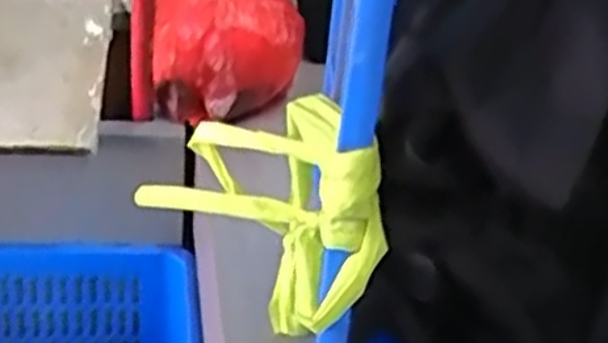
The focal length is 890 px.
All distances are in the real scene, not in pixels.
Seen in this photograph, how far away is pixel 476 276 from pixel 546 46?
0.16 metres

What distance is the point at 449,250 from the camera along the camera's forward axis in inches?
21.81

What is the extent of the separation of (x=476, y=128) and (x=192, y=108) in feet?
1.69

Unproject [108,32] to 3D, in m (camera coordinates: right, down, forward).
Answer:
(-0.246, -0.175, 1.119)

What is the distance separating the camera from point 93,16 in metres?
1.13

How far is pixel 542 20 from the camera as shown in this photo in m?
0.47

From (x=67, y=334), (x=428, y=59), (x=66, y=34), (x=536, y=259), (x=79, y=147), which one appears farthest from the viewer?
(x=66, y=34)

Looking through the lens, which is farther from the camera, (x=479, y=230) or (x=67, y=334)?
(x=67, y=334)

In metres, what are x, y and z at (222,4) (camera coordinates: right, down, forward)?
(-0.086, -0.175, 0.941)

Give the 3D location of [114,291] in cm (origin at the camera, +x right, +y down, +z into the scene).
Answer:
(-21.2, 13.4, 98.8)

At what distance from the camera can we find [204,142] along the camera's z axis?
58.5 cm

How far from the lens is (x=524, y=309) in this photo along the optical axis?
0.56 meters

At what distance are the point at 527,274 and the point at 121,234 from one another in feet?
1.68

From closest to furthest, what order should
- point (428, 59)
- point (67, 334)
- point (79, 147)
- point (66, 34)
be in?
point (428, 59), point (79, 147), point (67, 334), point (66, 34)

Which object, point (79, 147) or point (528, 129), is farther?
point (79, 147)

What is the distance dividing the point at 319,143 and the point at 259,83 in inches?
18.19

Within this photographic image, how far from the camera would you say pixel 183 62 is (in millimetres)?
923

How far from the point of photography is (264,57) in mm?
940

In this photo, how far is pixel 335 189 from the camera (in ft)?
1.50

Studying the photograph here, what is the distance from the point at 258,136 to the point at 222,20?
15.35 inches

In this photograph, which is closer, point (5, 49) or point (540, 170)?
point (540, 170)

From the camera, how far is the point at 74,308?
980mm
